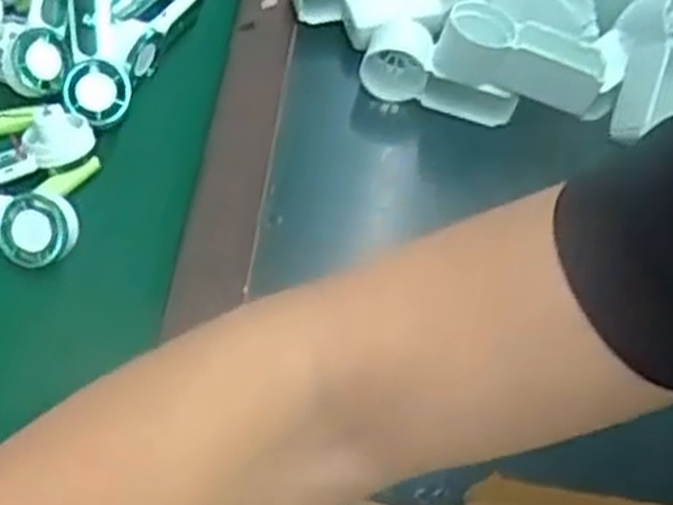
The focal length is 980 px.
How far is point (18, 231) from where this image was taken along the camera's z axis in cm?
50.6

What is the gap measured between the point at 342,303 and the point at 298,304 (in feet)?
0.05

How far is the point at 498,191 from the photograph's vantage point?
62.3cm

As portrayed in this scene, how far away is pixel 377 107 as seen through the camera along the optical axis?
61.6 cm

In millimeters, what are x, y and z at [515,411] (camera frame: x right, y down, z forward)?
(54, 49, 311)

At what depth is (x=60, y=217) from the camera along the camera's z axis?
500 millimetres

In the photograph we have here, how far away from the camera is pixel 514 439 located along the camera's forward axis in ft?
1.04

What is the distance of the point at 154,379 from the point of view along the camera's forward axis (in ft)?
1.04

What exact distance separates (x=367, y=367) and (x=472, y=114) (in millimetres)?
311

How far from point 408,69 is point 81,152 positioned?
200 mm

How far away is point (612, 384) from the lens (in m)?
0.30

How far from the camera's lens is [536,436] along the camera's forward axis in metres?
0.32

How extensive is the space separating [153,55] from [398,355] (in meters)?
0.36

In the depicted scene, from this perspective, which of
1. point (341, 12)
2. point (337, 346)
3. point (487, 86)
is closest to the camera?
point (337, 346)

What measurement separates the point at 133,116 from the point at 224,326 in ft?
0.96

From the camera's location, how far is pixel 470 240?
0.32 metres

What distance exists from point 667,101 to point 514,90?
0.09 m

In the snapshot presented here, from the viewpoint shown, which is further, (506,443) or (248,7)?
(248,7)

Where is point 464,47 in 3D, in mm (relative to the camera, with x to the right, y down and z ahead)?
(68, -110, 542)

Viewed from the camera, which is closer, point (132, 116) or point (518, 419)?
point (518, 419)

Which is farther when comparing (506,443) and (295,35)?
(295,35)

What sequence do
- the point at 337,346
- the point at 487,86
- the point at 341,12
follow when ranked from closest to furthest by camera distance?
the point at 337,346
the point at 487,86
the point at 341,12

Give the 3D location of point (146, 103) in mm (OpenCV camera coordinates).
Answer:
(-117, -92, 596)
